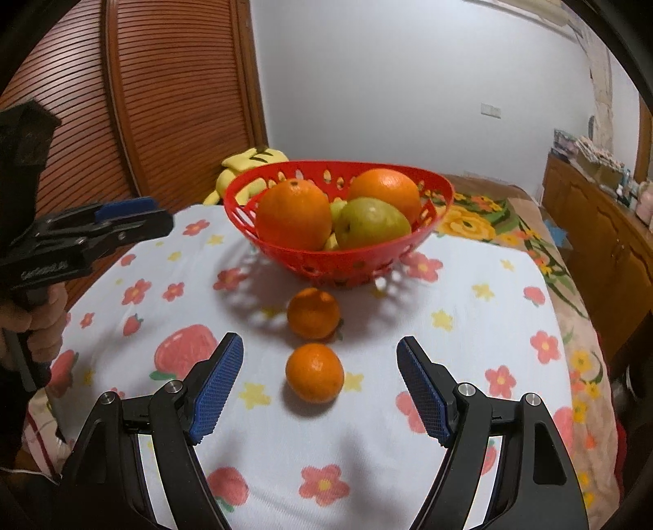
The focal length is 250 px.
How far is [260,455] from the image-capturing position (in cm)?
14.5

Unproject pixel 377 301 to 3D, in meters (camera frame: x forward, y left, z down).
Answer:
(0.254, -0.058, 0.033)

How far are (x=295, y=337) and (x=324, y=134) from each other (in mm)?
2125

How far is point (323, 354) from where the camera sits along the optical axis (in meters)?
0.169

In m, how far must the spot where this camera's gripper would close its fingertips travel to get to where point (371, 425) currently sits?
0.093

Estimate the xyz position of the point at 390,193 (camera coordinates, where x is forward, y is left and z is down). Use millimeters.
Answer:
(244, -72, -80)

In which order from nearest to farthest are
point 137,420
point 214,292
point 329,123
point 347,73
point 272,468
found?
point 137,420
point 272,468
point 214,292
point 347,73
point 329,123

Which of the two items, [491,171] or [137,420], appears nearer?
[137,420]

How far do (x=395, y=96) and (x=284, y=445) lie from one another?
6.871ft

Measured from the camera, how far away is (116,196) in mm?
616

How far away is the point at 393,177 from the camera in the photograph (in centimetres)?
25.1

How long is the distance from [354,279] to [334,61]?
206.6 centimetres

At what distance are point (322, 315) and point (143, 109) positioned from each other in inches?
36.35

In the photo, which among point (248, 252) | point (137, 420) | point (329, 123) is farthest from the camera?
point (329, 123)

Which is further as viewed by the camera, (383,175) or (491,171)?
(491,171)

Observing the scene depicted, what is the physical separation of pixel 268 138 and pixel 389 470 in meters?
2.516

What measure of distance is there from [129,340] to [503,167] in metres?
2.328

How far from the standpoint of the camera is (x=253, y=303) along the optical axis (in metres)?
0.264

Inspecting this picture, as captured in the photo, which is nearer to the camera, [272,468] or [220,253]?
[272,468]

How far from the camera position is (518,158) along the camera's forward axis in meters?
1.396

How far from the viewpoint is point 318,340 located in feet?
0.735

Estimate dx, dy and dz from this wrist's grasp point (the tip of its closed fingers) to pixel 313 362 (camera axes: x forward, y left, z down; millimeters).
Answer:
(35, 6, 27)

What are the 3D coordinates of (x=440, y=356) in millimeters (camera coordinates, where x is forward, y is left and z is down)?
(198, -108, 77)

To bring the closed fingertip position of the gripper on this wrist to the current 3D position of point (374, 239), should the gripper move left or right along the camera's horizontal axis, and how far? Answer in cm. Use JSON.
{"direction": "right", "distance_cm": 3.9}

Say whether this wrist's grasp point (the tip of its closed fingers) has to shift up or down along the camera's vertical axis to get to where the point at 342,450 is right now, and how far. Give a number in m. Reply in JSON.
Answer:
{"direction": "down", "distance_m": 0.093}

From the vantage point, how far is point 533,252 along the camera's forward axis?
0.683 metres

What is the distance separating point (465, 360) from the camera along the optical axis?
0.189 m
